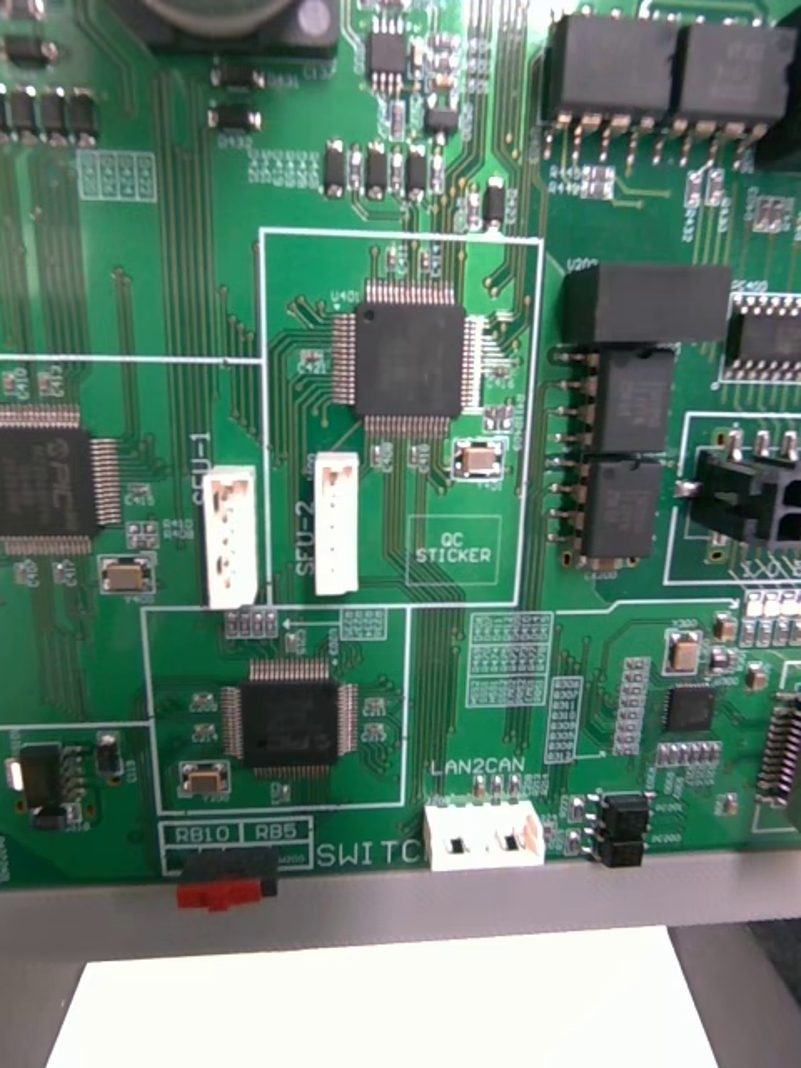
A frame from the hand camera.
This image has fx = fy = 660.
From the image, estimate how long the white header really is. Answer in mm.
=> roughly 13 mm
